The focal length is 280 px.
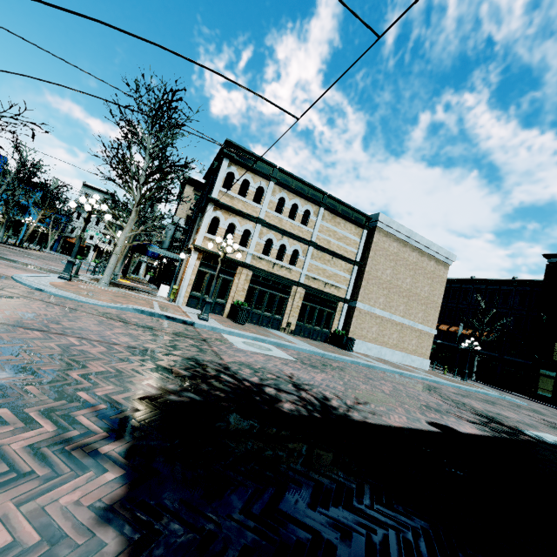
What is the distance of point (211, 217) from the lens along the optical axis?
15.8 meters

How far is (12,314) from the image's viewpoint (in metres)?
4.82

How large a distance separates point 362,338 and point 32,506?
69.0ft

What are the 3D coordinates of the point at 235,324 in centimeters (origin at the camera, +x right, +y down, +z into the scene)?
(-215, 228, 1391)

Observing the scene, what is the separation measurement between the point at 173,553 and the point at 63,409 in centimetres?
169

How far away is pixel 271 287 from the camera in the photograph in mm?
17734

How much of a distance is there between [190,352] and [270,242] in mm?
12394

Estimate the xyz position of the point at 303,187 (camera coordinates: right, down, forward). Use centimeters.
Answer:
(163, -598, 1831)

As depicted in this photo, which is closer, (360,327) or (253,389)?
(253,389)

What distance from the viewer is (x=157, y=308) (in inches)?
420

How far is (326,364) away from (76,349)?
7970mm

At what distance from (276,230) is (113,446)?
630 inches

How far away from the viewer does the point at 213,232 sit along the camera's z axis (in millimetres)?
16062

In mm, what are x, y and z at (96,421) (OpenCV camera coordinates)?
(-1566, 1230, 2393)

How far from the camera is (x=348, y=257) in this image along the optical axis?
20.0m

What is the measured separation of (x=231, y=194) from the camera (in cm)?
1619

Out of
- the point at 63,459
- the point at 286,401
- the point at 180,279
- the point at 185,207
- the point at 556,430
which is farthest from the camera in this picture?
the point at 185,207

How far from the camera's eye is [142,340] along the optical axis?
18.5 feet

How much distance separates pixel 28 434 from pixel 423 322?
26.0 meters

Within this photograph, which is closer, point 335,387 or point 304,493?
point 304,493

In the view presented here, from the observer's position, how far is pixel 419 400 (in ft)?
26.8

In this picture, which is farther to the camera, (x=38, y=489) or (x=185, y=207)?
(x=185, y=207)

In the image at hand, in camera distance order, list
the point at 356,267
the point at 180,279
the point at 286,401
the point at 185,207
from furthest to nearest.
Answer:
the point at 185,207, the point at 356,267, the point at 180,279, the point at 286,401
